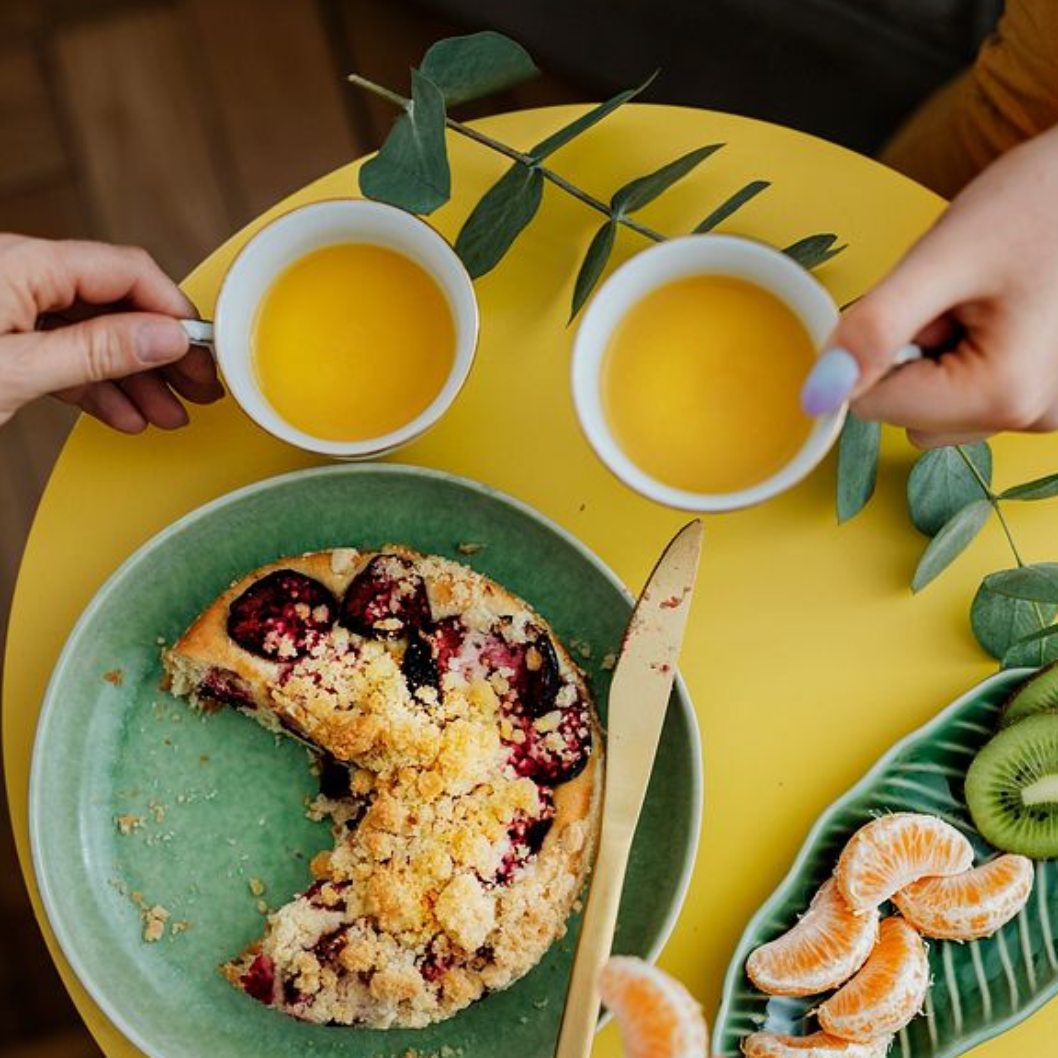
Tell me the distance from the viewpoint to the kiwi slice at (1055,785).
657 millimetres.
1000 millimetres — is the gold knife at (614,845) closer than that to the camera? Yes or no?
Yes.
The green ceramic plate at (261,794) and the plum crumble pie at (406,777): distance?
58 millimetres.
